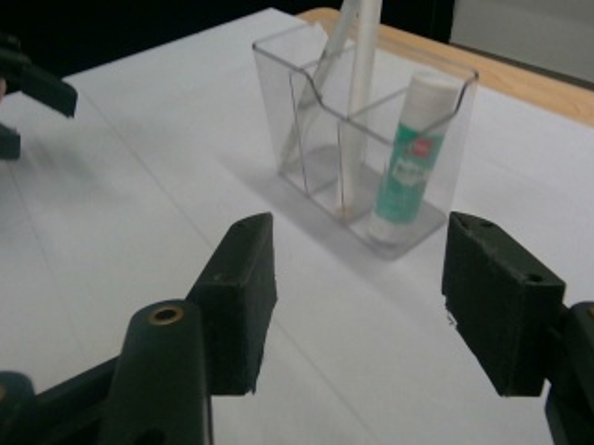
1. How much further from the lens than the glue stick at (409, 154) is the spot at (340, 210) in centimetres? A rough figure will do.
7 cm
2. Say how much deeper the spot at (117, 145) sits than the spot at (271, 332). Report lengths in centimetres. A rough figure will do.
16 cm
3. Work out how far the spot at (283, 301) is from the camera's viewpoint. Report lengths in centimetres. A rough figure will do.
23 cm
